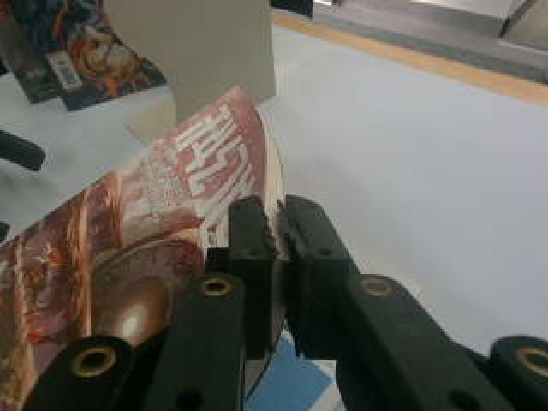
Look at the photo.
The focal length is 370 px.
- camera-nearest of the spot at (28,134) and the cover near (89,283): The cover near (89,283)
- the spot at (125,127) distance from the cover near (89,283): 24.8 cm
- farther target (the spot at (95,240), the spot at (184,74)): The spot at (184,74)
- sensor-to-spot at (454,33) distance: 161.5 cm
